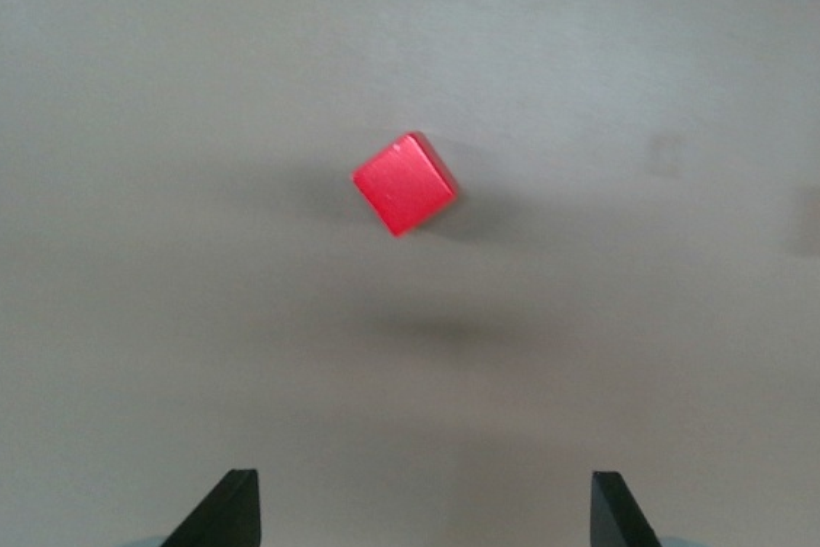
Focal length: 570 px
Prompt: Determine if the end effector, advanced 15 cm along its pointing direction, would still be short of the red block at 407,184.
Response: yes

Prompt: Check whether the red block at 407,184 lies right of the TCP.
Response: no

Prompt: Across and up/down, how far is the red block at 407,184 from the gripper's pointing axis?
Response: 2.4 cm to the left / 10.0 cm up

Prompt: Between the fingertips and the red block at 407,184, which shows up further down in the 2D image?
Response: the fingertips

